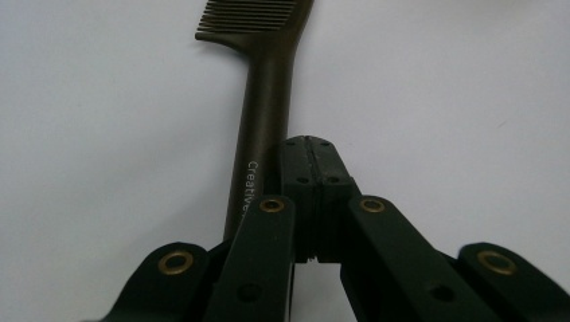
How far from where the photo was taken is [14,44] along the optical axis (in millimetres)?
129

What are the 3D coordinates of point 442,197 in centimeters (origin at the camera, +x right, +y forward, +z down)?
(6.6, 12.2, 1.5)

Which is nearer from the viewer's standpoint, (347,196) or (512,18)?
(347,196)

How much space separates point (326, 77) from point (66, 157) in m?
0.114

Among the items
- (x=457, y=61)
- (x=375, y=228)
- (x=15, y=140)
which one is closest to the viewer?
(x=375, y=228)

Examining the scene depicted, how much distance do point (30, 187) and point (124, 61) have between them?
64mm

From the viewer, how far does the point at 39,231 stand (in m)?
0.107

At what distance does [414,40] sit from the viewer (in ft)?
0.475

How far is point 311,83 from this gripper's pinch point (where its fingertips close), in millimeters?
43

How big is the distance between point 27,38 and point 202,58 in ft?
0.256

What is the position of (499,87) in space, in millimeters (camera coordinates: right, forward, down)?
(104, 140, -36)

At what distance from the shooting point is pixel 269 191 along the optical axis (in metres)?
0.087

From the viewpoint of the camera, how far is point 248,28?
0.420 ft

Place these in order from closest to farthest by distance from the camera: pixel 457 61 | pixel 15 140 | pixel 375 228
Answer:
pixel 375 228
pixel 15 140
pixel 457 61

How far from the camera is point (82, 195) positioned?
112 mm

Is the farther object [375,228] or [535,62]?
[535,62]

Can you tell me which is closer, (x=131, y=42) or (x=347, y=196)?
(x=347, y=196)

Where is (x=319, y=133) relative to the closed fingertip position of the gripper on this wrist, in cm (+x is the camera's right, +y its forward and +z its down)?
(0.5, 1.5, -1.4)

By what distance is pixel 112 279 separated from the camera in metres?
0.104

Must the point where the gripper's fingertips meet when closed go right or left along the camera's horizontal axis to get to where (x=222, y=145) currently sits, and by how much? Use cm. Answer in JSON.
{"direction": "left", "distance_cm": 3.6}

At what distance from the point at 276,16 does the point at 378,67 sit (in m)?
0.053

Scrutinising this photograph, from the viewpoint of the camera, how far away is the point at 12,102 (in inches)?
4.75

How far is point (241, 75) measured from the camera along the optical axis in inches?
5.20

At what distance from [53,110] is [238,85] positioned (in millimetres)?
78

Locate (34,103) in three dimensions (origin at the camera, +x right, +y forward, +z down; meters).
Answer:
(-0.105, 0.121, -0.024)

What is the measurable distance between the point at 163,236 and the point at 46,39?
0.106 metres

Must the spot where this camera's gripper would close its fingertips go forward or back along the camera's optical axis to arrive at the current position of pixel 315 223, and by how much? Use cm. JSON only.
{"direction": "back", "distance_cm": 3.3}
